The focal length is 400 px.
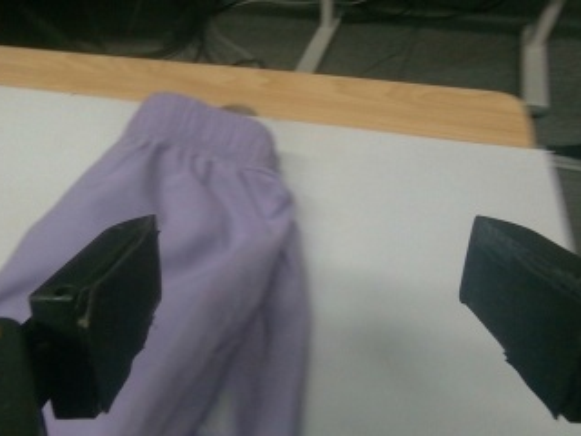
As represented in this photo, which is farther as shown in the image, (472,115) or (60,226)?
(472,115)

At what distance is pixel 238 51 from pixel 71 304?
164.9cm

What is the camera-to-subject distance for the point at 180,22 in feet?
5.019

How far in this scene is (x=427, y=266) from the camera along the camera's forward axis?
0.237m

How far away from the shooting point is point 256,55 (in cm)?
153.7

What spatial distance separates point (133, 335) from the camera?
0.079 meters

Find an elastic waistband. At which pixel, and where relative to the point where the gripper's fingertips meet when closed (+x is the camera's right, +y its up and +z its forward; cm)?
[200, 128], offset (-7.3, 7.6, 18.9)

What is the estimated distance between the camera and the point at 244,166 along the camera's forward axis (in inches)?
11.26

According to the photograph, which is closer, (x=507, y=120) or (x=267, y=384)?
(x=267, y=384)

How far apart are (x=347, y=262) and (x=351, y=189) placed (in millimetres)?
58

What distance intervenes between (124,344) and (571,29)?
191.4 centimetres

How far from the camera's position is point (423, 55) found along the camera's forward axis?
1470 mm

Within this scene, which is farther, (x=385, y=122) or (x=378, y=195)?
(x=385, y=122)

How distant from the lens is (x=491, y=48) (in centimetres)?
147.4

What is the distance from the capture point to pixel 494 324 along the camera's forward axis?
8.8 cm

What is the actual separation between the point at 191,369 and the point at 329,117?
24.4cm

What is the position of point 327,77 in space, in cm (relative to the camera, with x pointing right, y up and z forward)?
(3.6, 13.9, 39.2)

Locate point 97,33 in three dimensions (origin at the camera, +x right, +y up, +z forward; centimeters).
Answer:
(-69.9, 66.7, 138.5)
